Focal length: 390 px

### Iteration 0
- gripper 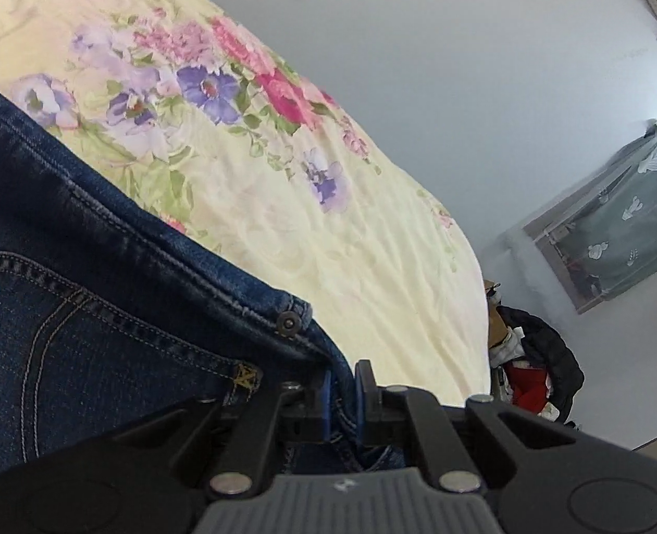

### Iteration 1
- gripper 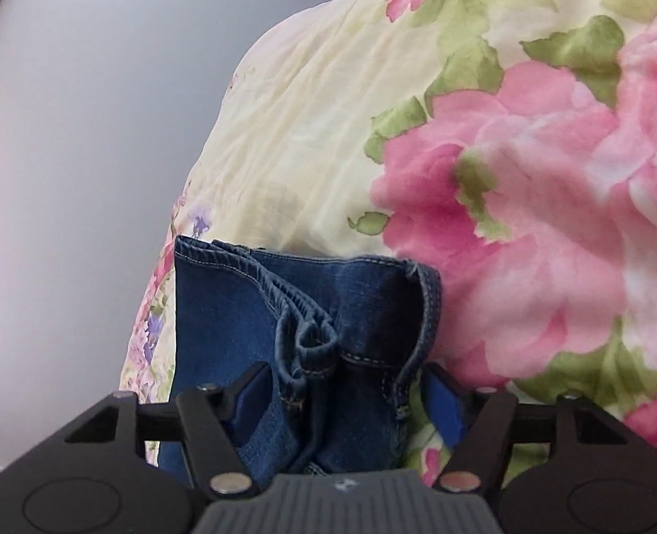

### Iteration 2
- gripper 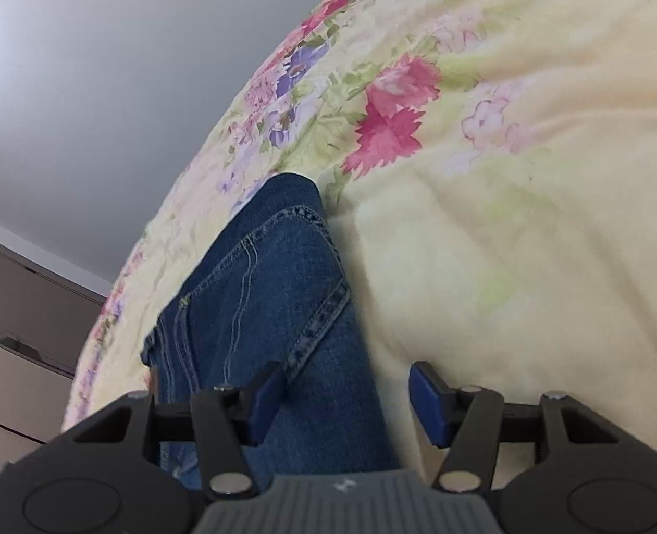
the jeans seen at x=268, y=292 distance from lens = 0.19 m.
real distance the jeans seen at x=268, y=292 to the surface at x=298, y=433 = 0.07 m.
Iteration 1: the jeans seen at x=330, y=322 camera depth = 0.15 m.
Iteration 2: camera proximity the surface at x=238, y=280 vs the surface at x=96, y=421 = The surface at x=96, y=421.
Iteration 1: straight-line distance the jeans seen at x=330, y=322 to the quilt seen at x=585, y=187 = 0.10 m.
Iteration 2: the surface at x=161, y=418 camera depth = 0.09 m.
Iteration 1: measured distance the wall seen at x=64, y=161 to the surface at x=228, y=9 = 1.01 m.
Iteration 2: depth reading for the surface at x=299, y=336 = 0.16 m.
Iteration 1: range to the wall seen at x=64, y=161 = 1.44 m.
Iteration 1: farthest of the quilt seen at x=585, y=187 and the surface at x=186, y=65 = The surface at x=186, y=65.
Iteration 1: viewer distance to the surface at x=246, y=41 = 1.54 m.
